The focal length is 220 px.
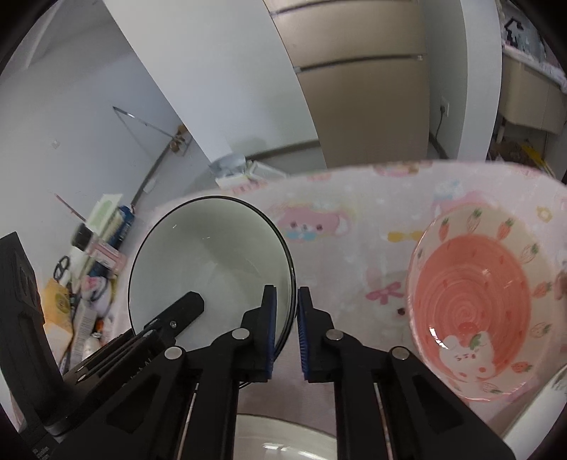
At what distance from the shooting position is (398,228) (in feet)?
0.593

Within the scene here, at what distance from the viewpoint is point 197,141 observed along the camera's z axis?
1499 mm

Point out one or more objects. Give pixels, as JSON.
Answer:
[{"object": "pink strawberry bowl", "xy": [475, 304]}, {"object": "white plate", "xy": [284, 439]}]

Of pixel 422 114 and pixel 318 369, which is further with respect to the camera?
pixel 422 114

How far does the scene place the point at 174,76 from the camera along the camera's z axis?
3.298ft

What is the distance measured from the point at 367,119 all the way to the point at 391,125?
0.111m

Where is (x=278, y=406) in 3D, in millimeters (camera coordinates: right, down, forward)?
(-3, 132, 131)

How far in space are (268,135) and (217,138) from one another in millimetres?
393

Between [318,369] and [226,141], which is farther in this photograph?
[226,141]

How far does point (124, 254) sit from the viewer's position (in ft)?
1.029

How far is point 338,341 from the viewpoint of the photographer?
7.3 centimetres

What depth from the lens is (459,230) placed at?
4.45 inches

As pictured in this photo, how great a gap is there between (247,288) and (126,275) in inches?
10.19

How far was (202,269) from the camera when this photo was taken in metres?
0.158

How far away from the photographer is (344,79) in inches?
24.08

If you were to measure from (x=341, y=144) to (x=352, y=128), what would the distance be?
0.099 metres

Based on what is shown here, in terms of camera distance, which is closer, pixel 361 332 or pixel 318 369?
pixel 318 369

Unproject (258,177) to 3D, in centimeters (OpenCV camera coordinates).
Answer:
(-15.1, -37.1, 133.9)
